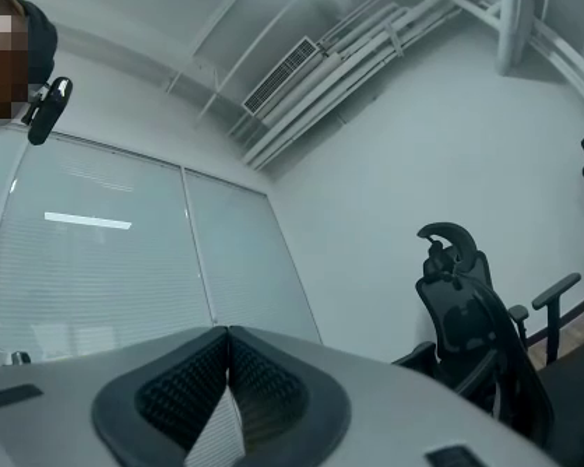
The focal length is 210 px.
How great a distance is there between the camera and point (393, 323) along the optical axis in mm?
1803

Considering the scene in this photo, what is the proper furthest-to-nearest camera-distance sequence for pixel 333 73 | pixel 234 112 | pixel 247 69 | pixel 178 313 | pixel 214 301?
pixel 234 112, pixel 247 69, pixel 333 73, pixel 214 301, pixel 178 313

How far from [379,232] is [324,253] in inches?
22.14

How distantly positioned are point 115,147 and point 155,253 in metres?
0.83

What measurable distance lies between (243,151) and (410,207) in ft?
6.36

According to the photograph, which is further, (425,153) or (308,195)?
(308,195)

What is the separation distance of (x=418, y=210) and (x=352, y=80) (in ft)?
4.45

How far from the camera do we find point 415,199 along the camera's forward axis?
6.048 ft

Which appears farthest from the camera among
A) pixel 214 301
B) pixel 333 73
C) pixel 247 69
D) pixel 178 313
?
pixel 247 69

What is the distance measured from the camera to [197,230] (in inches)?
53.22

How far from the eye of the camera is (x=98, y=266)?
0.72 metres

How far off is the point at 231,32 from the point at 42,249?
2395 millimetres

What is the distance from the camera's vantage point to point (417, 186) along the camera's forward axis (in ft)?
6.04

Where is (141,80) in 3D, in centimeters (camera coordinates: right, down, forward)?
(-150.8, -168.9, 157.4)

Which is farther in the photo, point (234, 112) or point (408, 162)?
point (234, 112)

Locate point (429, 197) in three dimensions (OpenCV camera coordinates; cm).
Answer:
(120.7, -29.4, 177.7)

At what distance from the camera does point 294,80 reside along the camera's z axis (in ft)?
5.90

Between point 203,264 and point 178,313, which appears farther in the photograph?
point 203,264

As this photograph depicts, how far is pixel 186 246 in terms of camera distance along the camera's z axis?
1210 mm

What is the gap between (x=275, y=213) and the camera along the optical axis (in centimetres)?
235.4

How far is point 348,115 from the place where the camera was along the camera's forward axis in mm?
2254

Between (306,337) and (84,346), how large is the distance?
160.4 centimetres

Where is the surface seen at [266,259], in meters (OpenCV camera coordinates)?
(-0.218, 0.225, 1.822)
